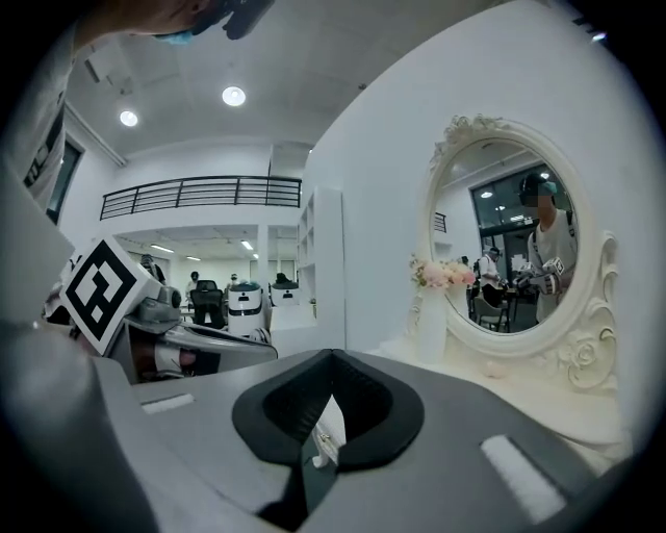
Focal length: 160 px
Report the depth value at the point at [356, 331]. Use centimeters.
114.1 cm
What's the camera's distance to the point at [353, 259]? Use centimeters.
116.1 cm
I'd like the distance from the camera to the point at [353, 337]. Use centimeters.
117.9 cm
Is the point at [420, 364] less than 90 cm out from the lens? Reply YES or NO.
YES
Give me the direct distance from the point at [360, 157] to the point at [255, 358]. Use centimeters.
126.1 cm
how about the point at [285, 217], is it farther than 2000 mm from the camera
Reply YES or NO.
YES
